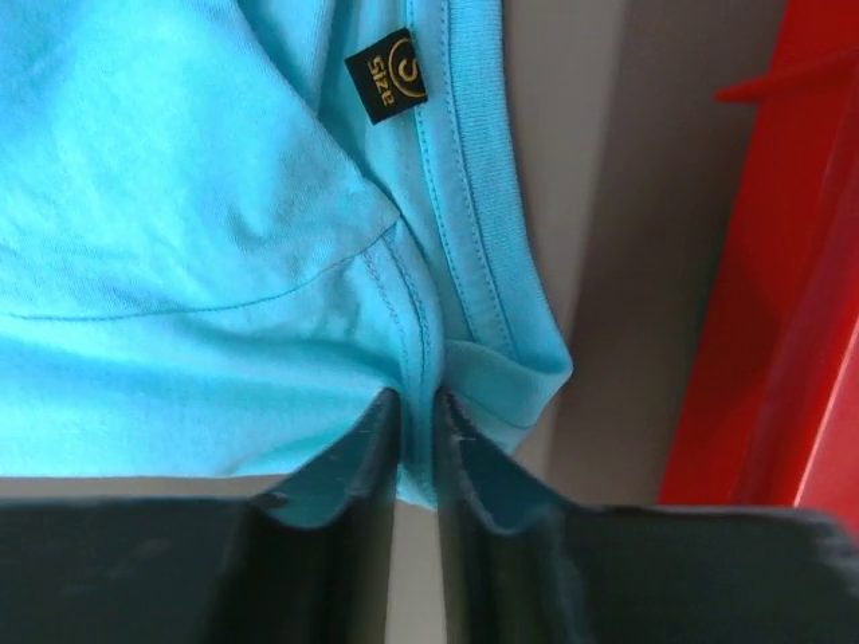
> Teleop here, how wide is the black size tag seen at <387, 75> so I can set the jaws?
1.5 centimeters
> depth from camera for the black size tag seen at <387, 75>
12.3 centimeters
